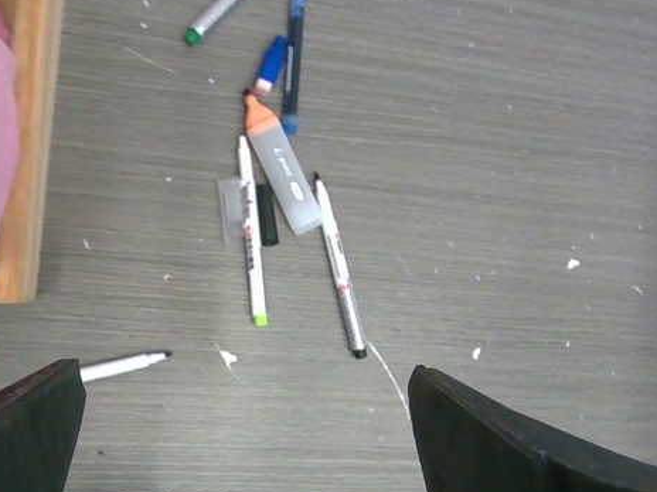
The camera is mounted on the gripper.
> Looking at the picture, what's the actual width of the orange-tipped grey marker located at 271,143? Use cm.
2.4
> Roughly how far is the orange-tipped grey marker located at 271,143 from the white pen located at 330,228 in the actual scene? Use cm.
7.1
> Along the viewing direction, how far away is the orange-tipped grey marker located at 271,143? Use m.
0.369
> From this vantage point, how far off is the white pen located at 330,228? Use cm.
38.7
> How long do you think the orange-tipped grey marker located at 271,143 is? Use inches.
4.0
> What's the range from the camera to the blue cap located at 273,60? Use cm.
37.0
